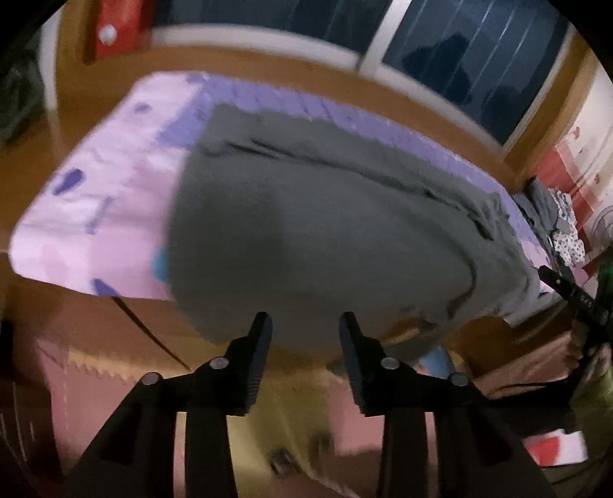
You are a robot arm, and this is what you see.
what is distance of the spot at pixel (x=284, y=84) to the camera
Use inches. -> 15.8 in
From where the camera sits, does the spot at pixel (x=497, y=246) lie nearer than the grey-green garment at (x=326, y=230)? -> no
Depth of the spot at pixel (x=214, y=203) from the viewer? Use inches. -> 6.9 in
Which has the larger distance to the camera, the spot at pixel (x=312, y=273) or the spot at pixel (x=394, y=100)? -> the spot at pixel (x=394, y=100)
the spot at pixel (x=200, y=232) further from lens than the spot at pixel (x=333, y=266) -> no
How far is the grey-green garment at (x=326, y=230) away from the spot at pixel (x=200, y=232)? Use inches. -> 3.9 in
